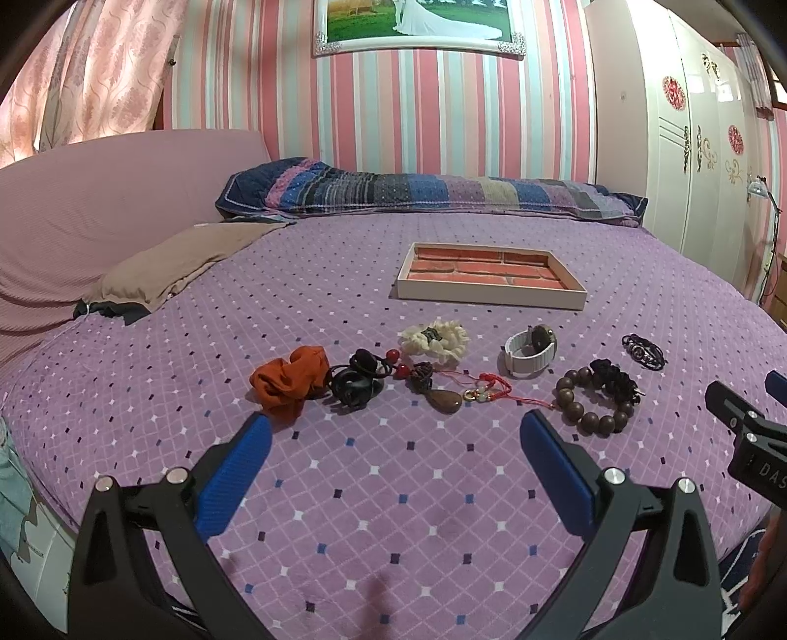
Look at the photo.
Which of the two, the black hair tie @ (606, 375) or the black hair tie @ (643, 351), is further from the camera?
the black hair tie @ (643, 351)
